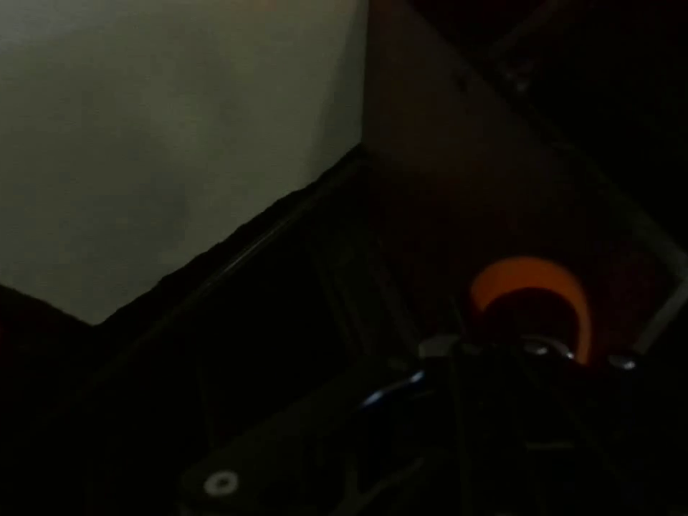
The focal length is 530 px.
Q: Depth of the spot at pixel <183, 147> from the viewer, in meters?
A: Roughly 0.316 meters from the viewpoint.
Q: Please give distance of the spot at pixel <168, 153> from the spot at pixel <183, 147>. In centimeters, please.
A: About 0.9 centimeters apart.
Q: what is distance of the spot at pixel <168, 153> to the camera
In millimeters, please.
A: The camera is 315 millimeters from the spot at pixel <168, 153>.
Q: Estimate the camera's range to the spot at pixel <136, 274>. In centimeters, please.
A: It's roughly 37.2 centimeters from the lens.
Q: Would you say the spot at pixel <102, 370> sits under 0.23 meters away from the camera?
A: no
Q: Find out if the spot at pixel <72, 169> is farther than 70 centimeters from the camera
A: no
